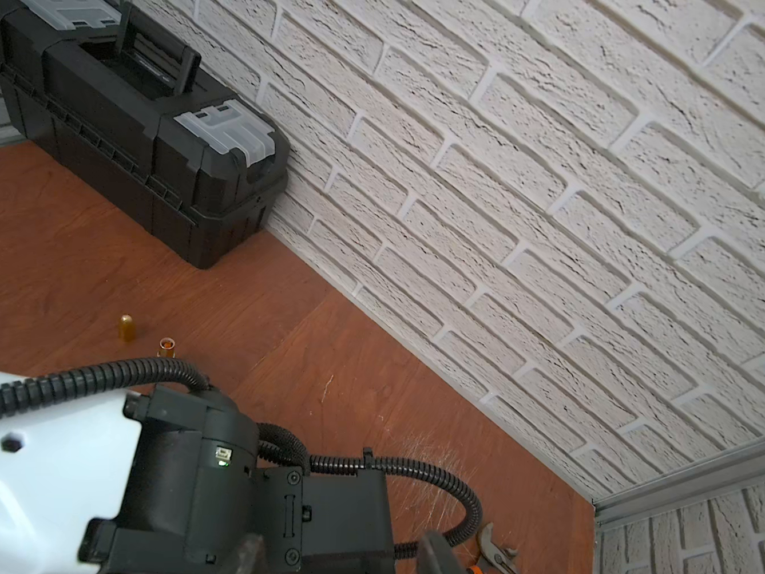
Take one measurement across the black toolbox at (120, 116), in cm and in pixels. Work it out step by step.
Real span ≈ 24.8 cm
Opposite edges: (76, 173), (180, 40)
Span in the image = √((180 − 76)² + (173 − 40)²) = 169 px
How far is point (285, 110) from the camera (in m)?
0.64
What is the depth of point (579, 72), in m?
0.43
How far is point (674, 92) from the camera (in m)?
0.41
